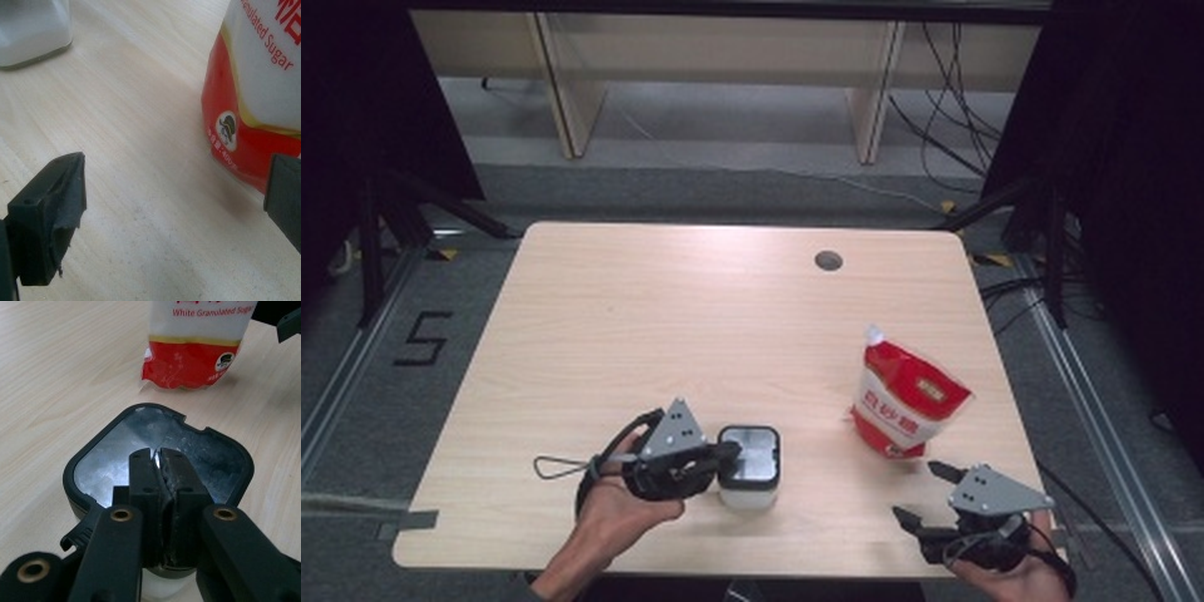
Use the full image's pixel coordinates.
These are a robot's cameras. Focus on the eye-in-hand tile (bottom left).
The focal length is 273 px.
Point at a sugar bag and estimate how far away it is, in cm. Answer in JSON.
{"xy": [195, 339], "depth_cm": 24.5}
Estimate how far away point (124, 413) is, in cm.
15.1
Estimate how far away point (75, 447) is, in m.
0.243
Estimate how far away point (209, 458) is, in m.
0.127
